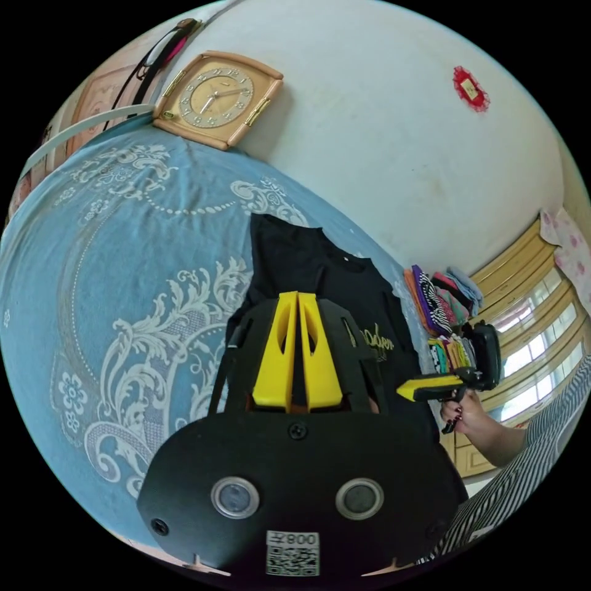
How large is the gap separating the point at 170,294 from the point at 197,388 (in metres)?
0.15

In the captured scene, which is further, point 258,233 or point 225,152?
point 225,152

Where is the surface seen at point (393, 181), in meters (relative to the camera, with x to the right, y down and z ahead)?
(0.609, -0.760, 0.846)

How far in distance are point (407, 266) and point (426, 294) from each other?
50.4 cm

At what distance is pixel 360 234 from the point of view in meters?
1.02

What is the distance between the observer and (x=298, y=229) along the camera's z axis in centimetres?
55.5

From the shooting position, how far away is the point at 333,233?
29.98 inches

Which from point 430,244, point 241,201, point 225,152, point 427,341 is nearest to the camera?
point 241,201

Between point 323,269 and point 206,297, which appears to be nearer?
point 206,297

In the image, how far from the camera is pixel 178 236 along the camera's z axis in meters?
0.29

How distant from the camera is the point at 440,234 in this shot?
45.54 inches

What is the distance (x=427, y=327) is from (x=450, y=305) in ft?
2.46

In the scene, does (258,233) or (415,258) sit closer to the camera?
(258,233)

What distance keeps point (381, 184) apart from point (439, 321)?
0.98 m

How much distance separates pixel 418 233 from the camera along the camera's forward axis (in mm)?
1171

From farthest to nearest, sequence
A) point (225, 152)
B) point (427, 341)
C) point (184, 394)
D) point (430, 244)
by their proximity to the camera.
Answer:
point (430, 244) → point (427, 341) → point (225, 152) → point (184, 394)

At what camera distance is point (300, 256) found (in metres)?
0.49

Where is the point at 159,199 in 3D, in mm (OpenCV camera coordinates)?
(-335, -244, 295)

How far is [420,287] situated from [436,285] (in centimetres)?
74.2

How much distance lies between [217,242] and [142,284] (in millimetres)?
186

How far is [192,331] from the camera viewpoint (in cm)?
23.6

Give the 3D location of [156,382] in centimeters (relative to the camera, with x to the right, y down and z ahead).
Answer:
(-18.8, 10.8, 16.8)

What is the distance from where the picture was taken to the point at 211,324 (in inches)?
10.29
